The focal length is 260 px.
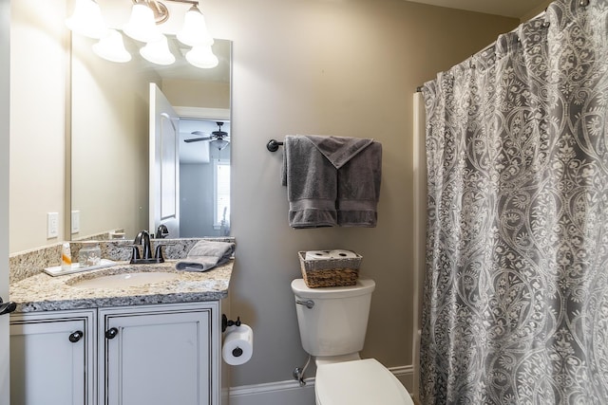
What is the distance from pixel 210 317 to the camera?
2.84 ft

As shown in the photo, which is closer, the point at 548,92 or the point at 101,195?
the point at 548,92

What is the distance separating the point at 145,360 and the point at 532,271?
1.36m

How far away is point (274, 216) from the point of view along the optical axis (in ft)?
4.77

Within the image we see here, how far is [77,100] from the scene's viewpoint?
1292 millimetres

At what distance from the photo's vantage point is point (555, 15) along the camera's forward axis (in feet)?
2.86

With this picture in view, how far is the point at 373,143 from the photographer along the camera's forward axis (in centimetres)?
141

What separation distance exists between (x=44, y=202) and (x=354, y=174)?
1.43 m

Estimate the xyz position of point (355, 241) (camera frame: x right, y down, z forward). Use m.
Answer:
(0.30, 0.23, 1.53)

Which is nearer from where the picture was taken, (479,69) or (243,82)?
(479,69)

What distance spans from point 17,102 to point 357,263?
1.55 meters

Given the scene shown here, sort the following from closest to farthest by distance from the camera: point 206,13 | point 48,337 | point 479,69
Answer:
point 48,337, point 479,69, point 206,13

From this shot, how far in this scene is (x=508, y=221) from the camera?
3.33ft

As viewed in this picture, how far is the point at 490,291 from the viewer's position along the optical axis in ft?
3.42

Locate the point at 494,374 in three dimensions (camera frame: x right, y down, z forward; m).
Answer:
(0.77, 0.69, 1.05)

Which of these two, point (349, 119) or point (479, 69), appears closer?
point (479, 69)

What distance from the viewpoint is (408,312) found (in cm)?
160

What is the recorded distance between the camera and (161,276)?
1.19 metres

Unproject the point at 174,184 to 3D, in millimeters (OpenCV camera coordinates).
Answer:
(-693, -96, 1396)

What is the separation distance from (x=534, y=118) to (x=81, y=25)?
1897 millimetres

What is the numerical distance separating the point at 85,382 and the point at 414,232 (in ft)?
5.23

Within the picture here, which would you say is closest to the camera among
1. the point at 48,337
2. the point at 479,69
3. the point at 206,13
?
the point at 48,337

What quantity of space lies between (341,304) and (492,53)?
1.29 meters
